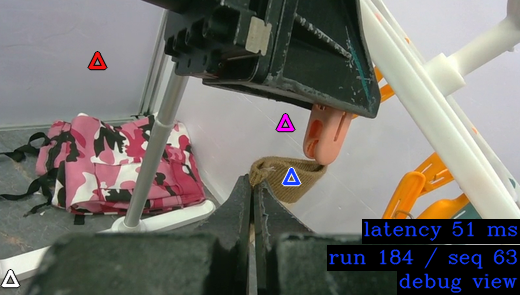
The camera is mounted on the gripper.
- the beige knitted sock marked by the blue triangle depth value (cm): 14.7
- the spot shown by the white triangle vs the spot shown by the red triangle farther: spot shown by the red triangle
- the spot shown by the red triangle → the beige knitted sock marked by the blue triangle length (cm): 71.4
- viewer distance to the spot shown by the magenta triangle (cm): 56.8
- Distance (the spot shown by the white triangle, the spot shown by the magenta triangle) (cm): 48.6
